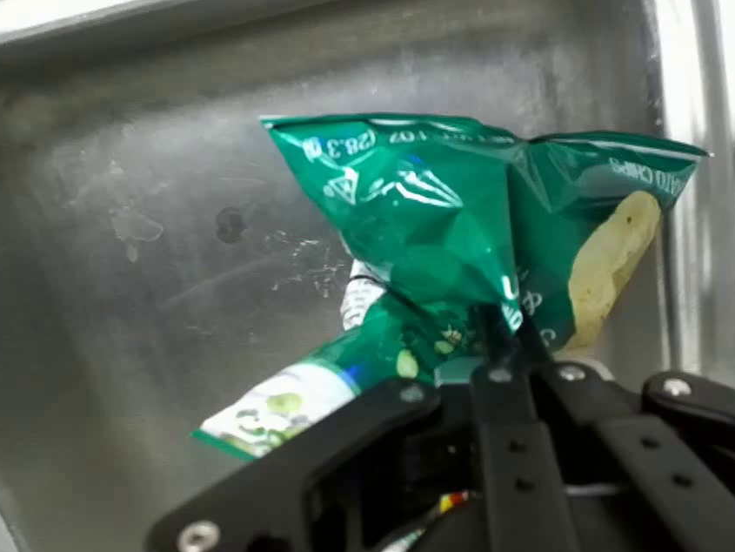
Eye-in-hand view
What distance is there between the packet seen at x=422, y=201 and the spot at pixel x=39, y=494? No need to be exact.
Taking depth into account, the packet seen at x=422, y=201 and the spot at pixel x=39, y=494 are 35 centimetres apart.
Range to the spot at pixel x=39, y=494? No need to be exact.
Measured from the camera, the spot at pixel x=39, y=494 is 39 centimetres away.
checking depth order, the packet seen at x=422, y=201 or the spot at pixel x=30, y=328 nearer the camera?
Measured from the camera, the closer of the packet seen at x=422, y=201 and the spot at pixel x=30, y=328 is the packet seen at x=422, y=201.
